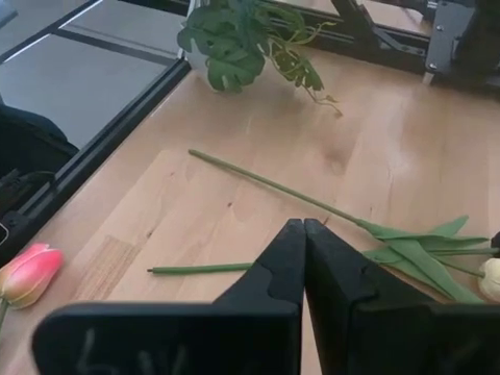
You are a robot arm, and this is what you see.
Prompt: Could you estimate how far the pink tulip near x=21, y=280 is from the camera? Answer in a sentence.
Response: The pink tulip near x=21, y=280 has a depth from the camera of 237 millimeters.

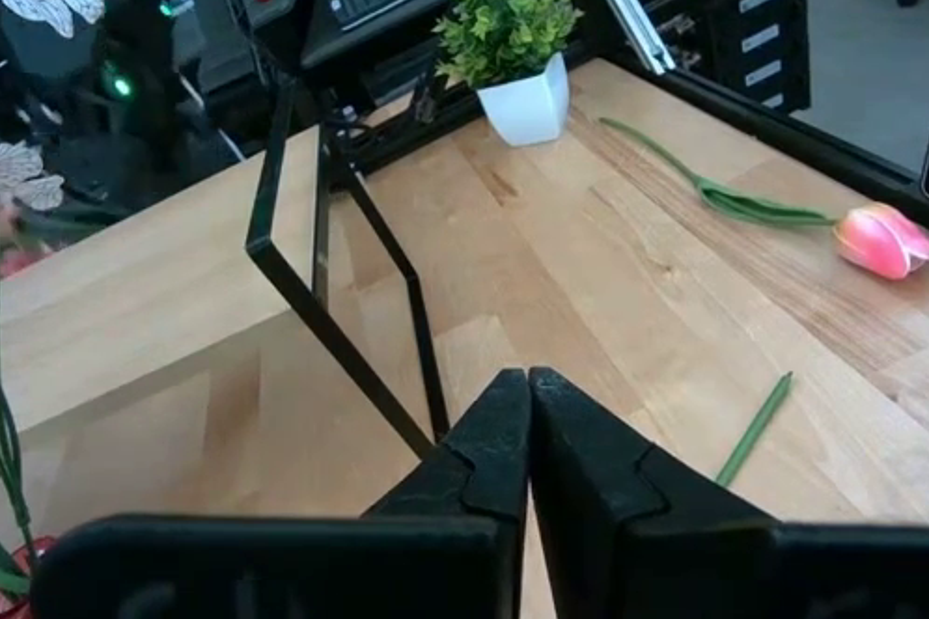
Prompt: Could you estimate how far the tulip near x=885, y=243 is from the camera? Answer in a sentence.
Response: The tulip near x=885, y=243 has a depth from the camera of 307 millimeters.

